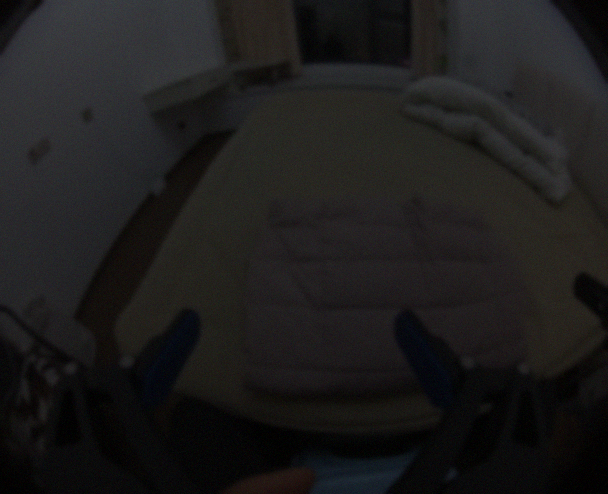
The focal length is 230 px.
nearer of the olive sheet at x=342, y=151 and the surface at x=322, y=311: the surface at x=322, y=311
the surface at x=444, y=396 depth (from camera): 6 cm
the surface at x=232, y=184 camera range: 59 cm
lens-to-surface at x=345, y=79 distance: 190 cm
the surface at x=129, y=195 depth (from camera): 132 cm
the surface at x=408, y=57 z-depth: 202 cm
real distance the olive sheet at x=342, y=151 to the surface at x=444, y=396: 69 cm
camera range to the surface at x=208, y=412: 24 cm
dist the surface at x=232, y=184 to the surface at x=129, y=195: 128 cm
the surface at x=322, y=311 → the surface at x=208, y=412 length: 21 cm
